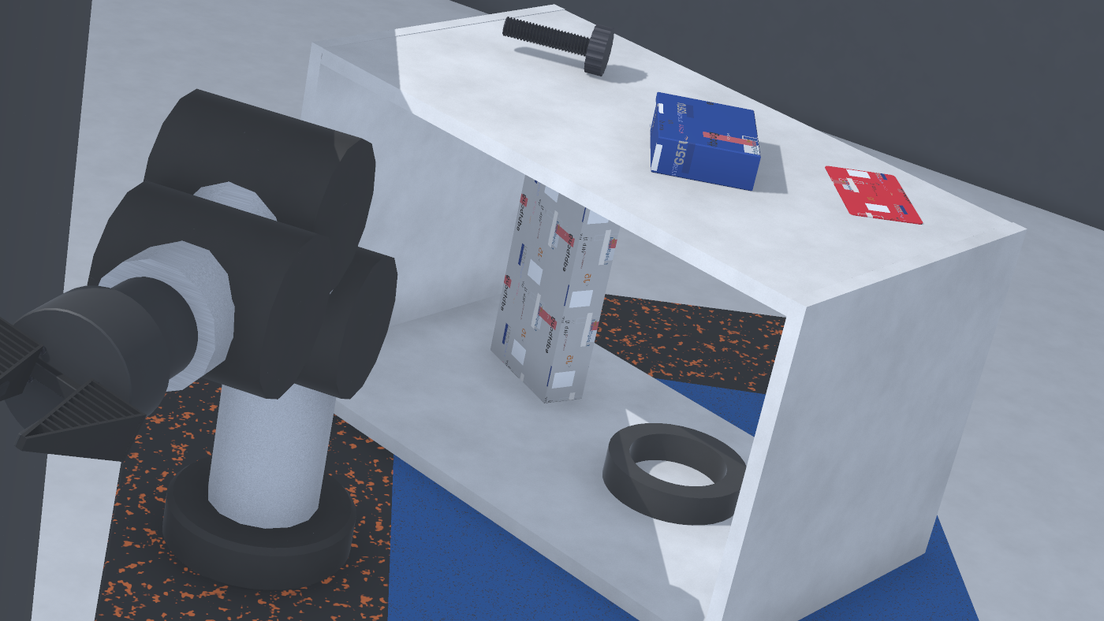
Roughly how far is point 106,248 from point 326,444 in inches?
11.82

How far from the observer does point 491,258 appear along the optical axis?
6.022 feet

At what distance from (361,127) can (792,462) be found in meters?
0.46

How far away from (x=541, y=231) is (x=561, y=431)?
0.16 metres

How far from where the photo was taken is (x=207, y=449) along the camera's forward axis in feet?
5.14

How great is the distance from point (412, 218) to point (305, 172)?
516 millimetres

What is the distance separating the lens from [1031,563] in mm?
3392

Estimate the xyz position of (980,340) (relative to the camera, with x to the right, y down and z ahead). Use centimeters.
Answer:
(31.1, 2.2, 153.3)

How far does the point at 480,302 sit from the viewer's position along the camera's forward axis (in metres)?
1.85

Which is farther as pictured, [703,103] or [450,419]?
[450,419]

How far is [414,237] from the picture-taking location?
5.723ft

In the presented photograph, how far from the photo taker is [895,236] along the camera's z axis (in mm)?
1449

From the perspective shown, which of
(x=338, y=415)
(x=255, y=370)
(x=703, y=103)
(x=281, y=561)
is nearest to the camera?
(x=255, y=370)

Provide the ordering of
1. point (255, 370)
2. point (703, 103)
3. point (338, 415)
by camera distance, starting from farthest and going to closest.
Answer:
1. point (338, 415)
2. point (703, 103)
3. point (255, 370)

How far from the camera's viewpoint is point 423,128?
169.3cm

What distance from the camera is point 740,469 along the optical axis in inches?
63.65

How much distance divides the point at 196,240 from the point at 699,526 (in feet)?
1.79

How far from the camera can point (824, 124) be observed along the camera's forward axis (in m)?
5.04

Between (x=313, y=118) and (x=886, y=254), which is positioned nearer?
(x=886, y=254)

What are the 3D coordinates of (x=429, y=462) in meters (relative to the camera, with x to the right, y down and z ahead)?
(-0.092, 0.114, 1.586)

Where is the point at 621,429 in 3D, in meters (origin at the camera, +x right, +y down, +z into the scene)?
(0.053, 0.093, 1.637)

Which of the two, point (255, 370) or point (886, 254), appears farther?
point (886, 254)

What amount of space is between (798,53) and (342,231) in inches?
151.57
